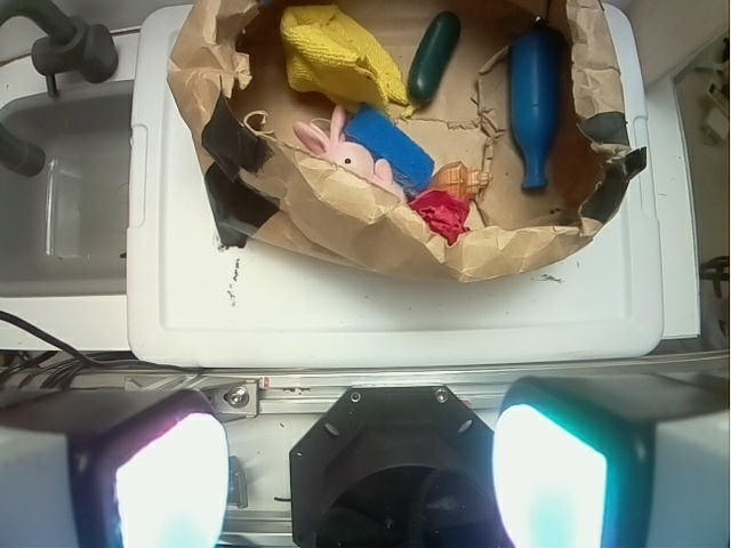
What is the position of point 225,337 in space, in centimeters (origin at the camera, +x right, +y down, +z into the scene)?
(-8.8, 4.2, 27.1)

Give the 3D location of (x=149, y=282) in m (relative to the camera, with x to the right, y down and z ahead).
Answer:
(-0.147, 0.002, 0.274)

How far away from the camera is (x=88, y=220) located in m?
0.30

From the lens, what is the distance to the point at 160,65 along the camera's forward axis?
0.916 feet

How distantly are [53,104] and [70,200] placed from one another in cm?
8.7

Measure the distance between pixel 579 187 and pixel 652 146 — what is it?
96 millimetres

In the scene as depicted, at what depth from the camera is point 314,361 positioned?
271 millimetres

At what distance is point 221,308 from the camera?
27.2 cm

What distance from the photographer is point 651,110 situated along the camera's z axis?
28.3 cm

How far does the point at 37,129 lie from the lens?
300mm

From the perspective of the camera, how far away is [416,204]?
25.0cm

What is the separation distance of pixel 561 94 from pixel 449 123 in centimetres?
8.1

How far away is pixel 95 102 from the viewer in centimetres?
29.5

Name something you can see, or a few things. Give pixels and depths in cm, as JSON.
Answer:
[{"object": "yellow cloth", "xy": [337, 51], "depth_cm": 21.9}, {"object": "blue bottle toy", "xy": [533, 96], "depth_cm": 25.9}, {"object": "white lid", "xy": [378, 309], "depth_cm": 27.0}, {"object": "pickle", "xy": [433, 56], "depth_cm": 27.4}]

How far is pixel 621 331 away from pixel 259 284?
0.27 m
